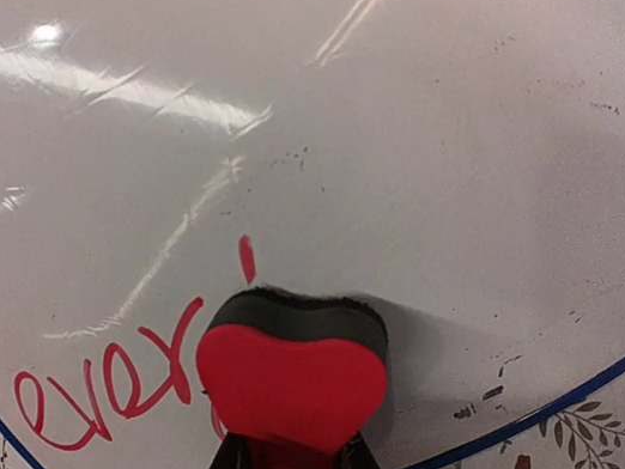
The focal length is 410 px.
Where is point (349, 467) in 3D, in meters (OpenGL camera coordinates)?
(0.008, -0.046, -0.072)

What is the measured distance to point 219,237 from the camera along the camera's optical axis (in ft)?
0.289

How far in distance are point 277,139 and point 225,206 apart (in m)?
0.018

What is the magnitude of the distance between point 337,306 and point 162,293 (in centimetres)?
4.1

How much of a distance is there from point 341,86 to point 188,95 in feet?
0.105

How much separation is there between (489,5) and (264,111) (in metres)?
0.055

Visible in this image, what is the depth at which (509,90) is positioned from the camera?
7.9cm

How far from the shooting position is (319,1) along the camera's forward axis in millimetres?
74

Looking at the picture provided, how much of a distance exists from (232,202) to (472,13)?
66mm

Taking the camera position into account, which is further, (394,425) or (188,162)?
(394,425)

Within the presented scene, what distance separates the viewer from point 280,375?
0.075 metres

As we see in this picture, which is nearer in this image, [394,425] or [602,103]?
[602,103]

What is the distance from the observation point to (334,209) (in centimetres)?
8.6

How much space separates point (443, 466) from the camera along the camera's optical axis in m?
0.124

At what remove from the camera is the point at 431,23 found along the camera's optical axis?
0.246 feet

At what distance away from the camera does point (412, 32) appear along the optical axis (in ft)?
0.248

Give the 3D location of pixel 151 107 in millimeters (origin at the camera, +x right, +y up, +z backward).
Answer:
(-34, 27, -80)

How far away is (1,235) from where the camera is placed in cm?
9.0

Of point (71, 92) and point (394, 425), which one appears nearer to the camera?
point (71, 92)

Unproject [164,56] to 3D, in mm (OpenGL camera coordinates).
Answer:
(-31, 38, -77)

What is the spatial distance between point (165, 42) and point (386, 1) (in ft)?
0.154
